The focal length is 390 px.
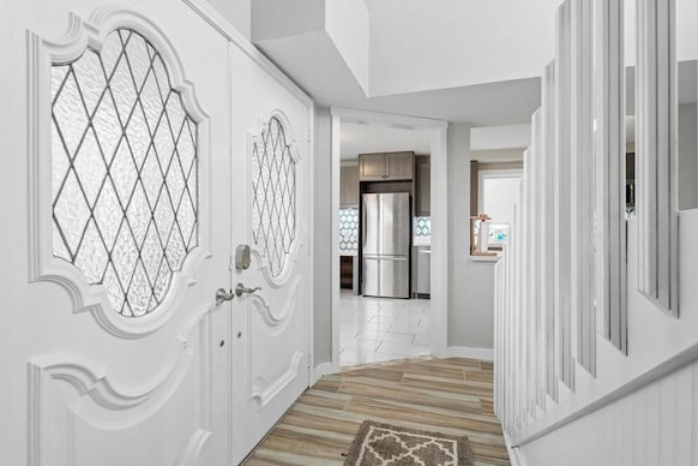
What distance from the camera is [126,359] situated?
1.19 m

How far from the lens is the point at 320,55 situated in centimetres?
201

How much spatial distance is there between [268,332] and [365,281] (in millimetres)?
4251

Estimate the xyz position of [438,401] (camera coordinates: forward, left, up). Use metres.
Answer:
(2.51, -0.58, -1.09)

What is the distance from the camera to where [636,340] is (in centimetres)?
63

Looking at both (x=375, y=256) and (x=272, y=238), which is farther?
(x=375, y=256)

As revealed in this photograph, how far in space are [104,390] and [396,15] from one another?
2595mm

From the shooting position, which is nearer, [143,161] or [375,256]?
[143,161]

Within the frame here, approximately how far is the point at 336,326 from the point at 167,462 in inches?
66.2

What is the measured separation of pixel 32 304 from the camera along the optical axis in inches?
36.4

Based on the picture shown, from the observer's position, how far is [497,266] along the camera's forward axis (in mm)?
2115

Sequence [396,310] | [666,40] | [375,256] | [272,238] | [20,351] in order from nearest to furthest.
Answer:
[666,40] → [20,351] → [272,238] → [396,310] → [375,256]

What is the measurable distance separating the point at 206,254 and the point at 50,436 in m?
0.74

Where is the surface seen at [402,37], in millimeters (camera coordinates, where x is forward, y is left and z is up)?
(2542, -353, 1291)

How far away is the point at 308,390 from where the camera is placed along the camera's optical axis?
2.65m

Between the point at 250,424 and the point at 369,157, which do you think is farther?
the point at 369,157

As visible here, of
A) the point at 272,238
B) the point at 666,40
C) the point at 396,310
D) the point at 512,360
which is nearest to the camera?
the point at 666,40

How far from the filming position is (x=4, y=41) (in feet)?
2.80

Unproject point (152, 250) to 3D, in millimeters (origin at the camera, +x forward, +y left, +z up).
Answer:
(1315, 669, -59)

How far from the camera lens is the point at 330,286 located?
292 centimetres

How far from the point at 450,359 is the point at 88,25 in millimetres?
3168

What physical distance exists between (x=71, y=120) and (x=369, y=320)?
4033mm

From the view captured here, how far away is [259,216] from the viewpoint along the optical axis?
2036 millimetres
